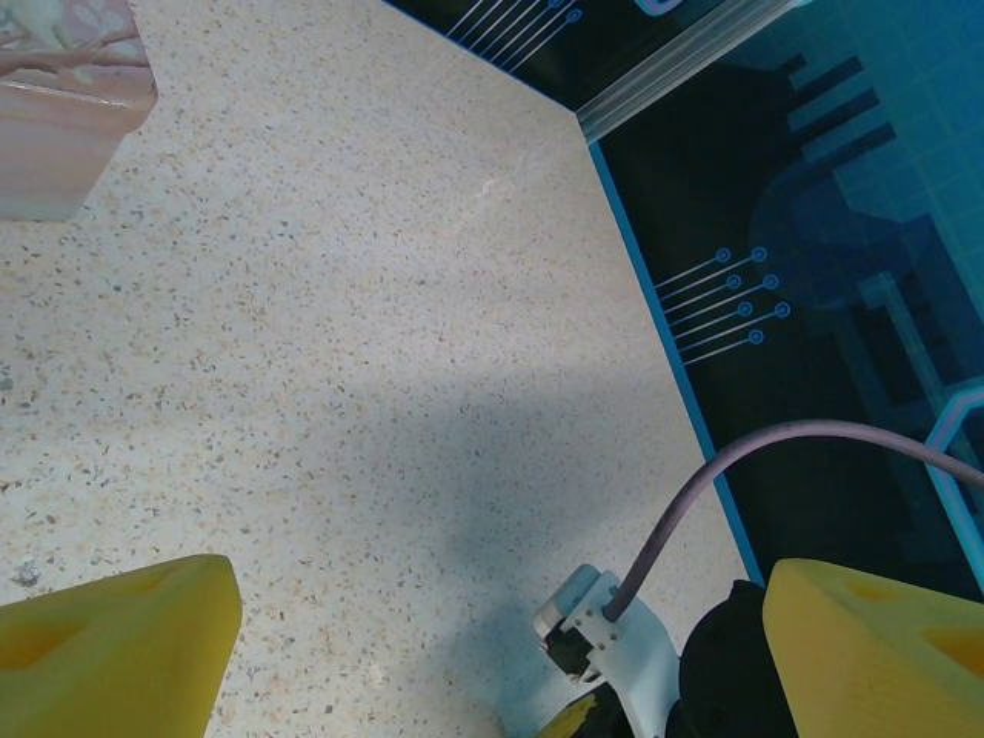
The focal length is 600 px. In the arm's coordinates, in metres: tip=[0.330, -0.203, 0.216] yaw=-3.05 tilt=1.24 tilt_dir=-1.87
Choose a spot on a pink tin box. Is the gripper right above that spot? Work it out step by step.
Pink tin box: pixel (77, 77)
Spot straight below the gripper: (70, 683)
Error right in the image ≈ -0.087 m
Error up in the image ≈ 0.168 m
Image right, in the arm's axes = (cos(yaw), sin(yaw)) = (cos(-3.05), sin(-3.05)) = (-0.996, -0.091)
Image up, in the arm's axes = (-sin(yaw), cos(yaw)) = (0.091, -0.996)
Move = error right * image right + error up * image up = -0.087 * (-0.996, -0.091) + 0.168 * (0.091, -0.996) = (0.102, -0.159) m
Goal = tip + move = (0.330, -0.203) + (0.102, -0.159) = (0.432, -0.362) m
Distance to move = sqrt(0.102^2 + (-0.159)^2) = 0.189 m
Lined up (within 0.02 m)? 0.189 >= 0.02, so no
